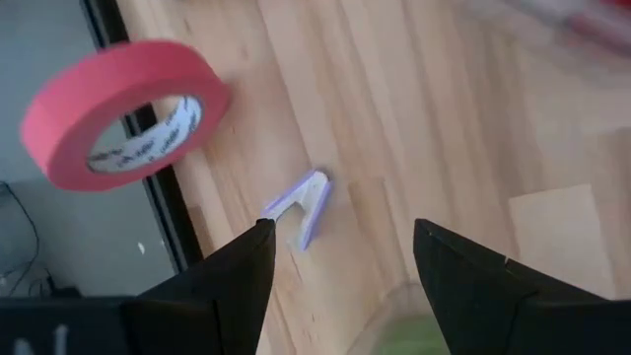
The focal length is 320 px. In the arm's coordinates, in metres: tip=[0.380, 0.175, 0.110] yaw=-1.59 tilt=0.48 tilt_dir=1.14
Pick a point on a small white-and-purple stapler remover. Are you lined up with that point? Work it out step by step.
Small white-and-purple stapler remover: at (314, 193)
Going straight down, the gripper lands at: (408, 183)
Error right in the picture ≈ -0.064 m
Error up in the picture ≈ -0.010 m
Picture right, in the arm's axes = (cos(yaw), sin(yaw)) = (cos(-1.59), sin(-1.59)) = (-0.019, -1.000)
Picture up, in the arm's axes = (-sin(yaw), cos(yaw)) = (1.000, -0.019)
Move = error right · picture right + error up · picture up = -0.064 · (-0.019, -1.000) + (-0.010) · (1.000, -0.019) = (-0.009, 0.064) m
New position = tip + move = (0.380, 0.175) + (-0.009, 0.064) = (0.371, 0.239) m
Length of the move = √((-0.009)² + 0.064²) = 0.065 m
Lined up (within 0.02 m)? 0.065 ≥ 0.02, so no
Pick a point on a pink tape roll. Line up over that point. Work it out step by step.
Pink tape roll: at (121, 112)
Going straight down, the gripper lands at: (408, 183)
Error right in the picture ≈ -0.133 m
Error up in the picture ≈ 0.045 m
Picture right, in the arm's axes = (cos(yaw), sin(yaw)) = (cos(-1.59), sin(-1.59)) = (-0.019, -1.000)
Picture up, in the arm's axes = (-sin(yaw), cos(yaw)) = (1.000, -0.019)
Move = error right · picture right + error up · picture up = -0.133 · (-0.019, -1.000) + 0.045 · (1.000, -0.019) = (0.048, 0.132) m
New position = tip + move = (0.380, 0.175) + (0.048, 0.132) = (0.428, 0.307) m
Length of the move = √(0.048² + 0.132²) = 0.140 m
Lined up before the move (within 0.02 m)? 0.140 ≥ 0.02, so no
